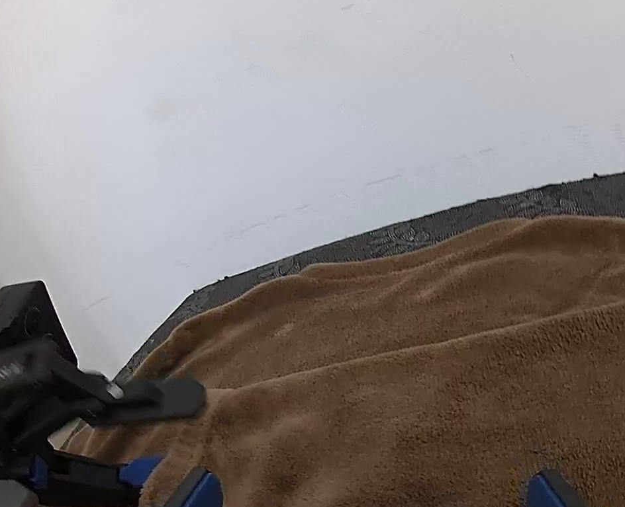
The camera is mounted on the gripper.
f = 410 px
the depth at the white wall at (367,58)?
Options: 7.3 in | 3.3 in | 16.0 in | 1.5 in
16.0 in

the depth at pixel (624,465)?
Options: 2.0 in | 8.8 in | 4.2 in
4.2 in

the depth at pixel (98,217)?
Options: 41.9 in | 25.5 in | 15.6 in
25.5 in

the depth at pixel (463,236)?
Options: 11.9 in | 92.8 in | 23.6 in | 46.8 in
11.9 in

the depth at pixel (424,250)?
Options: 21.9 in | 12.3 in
12.3 in

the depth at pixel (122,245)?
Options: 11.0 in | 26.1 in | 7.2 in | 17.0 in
26.1 in

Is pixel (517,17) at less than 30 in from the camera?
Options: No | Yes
Yes

